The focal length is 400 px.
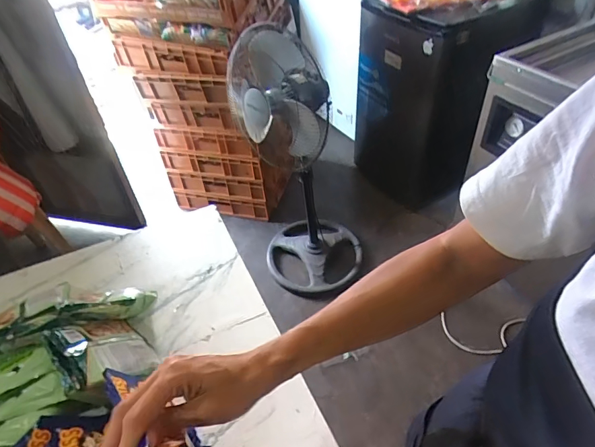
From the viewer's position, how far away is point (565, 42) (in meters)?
1.186

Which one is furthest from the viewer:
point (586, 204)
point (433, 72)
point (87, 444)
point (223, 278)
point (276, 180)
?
point (276, 180)

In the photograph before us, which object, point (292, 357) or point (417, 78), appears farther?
point (417, 78)

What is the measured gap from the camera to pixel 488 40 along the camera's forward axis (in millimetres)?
1493

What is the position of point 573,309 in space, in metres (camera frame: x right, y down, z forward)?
(0.154, 0.048, 0.226)

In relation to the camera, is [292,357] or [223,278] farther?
[223,278]

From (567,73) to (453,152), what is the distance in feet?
2.178

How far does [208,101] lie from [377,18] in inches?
31.25

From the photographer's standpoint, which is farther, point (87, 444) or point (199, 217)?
point (199, 217)

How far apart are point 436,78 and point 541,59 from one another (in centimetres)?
40.5

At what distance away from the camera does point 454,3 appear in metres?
1.414

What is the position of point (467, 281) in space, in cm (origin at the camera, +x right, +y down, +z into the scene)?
(16.4, 5.6, 38.9)

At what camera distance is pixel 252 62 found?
115.8cm

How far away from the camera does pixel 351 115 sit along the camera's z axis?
249.7cm

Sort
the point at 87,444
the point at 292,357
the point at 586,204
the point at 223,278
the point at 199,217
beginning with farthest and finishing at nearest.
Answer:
the point at 199,217 → the point at 223,278 → the point at 87,444 → the point at 292,357 → the point at 586,204

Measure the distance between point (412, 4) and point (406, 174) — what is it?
28.67 inches

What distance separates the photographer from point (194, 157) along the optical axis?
77.42 inches

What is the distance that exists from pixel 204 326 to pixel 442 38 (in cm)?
126.5

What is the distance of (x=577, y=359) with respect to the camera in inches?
8.58

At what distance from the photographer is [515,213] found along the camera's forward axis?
0.301 m

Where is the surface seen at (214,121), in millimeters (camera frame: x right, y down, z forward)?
(-380, -466, 1838)

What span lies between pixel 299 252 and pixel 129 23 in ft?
3.966

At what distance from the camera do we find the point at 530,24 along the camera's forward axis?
1495 millimetres
